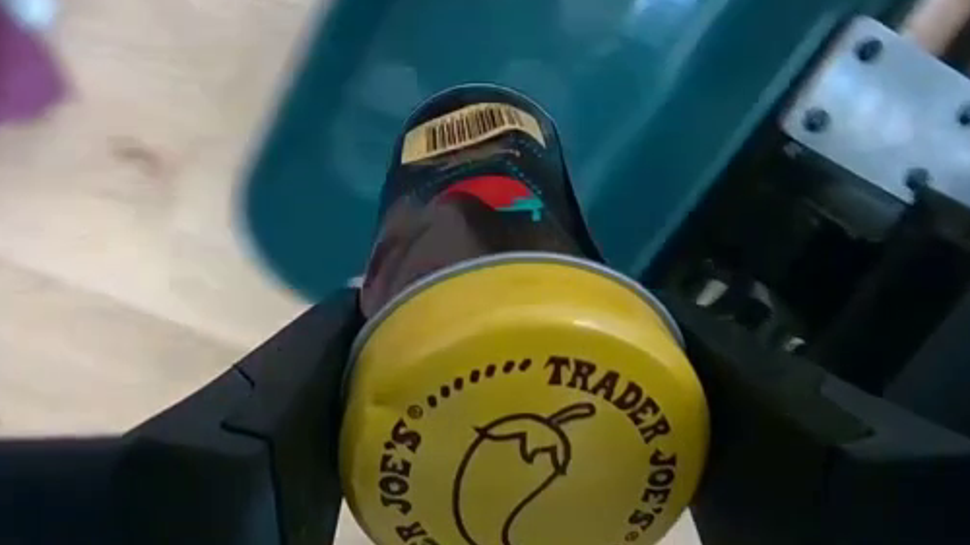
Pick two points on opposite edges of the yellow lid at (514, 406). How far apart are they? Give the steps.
True span ≈ 4.3 cm
Endpoints: (348, 406), (705, 406)
Span in pixels = 705 - 348 = 357 px
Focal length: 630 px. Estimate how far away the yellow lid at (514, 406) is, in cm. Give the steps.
Distance from the camera = focal length × true span / span in pixels = 630 × 4.3 / 357 = 7.6 cm
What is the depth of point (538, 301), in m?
0.073
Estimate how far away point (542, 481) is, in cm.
7.8
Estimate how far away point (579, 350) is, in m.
0.072
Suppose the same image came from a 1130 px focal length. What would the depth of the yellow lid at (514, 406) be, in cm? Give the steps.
Distance from the camera = focal length × true span / span in pixels = 1130 × 4.3 / 357 = 13.6 cm
